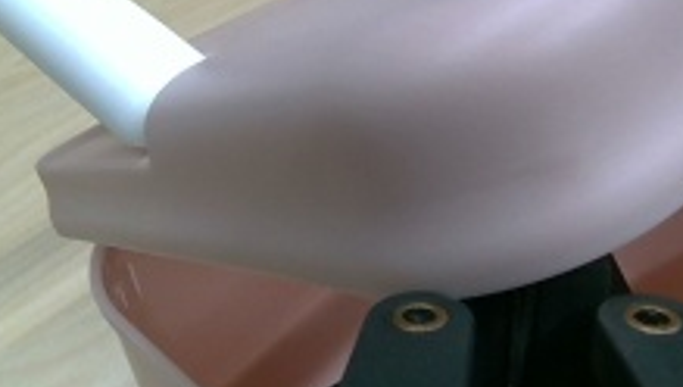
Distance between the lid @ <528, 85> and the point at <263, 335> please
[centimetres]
23.4 centimetres
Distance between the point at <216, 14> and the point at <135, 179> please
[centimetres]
34.6 centimetres
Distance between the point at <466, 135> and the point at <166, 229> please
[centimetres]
7.8 centimetres
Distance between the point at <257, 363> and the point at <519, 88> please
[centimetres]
23.8 centimetres
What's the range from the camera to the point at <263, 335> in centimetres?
29.1 centimetres
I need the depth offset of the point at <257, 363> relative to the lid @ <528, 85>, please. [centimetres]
21.6 centimetres
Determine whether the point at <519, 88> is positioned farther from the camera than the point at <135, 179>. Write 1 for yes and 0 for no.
0
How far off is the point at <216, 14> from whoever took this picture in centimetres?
46.2 centimetres
